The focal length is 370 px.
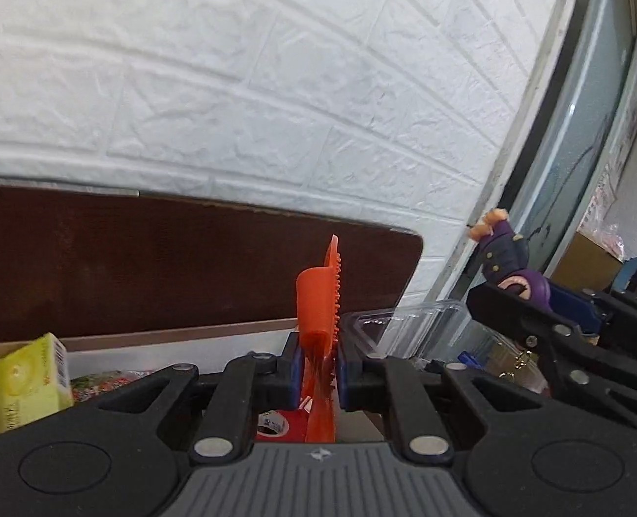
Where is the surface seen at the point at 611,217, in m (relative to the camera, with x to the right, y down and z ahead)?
(1.672, -0.225, 1.578)

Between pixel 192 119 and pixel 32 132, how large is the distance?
11.8cm

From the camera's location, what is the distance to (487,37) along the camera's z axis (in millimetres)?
378

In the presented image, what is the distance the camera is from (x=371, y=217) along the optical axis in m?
0.43

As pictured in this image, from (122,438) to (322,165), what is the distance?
0.31 metres

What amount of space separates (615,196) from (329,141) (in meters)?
2.12

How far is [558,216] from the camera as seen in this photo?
992 mm

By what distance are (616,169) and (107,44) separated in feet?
6.76

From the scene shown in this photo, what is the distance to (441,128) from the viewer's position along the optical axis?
0.42m

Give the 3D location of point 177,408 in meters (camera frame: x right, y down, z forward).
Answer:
(-0.033, 0.035, 0.075)

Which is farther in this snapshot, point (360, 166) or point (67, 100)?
point (360, 166)

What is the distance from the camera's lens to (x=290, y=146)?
0.30 metres

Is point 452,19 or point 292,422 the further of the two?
point 452,19

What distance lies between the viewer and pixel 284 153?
305mm

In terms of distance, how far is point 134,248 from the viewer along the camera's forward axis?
227 millimetres

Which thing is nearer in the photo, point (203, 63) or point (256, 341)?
point (203, 63)

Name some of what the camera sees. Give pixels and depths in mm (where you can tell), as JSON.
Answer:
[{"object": "red tape roll", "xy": [284, 425], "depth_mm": 263}, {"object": "cardboard box", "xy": [178, 342], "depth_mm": 279}, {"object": "clear plastic container", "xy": [404, 327]}, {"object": "yellow-green carton", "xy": [26, 381], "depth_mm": 167}, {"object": "dark brown board", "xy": [154, 263], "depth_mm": 242}]

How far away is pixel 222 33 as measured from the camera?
0.701 feet
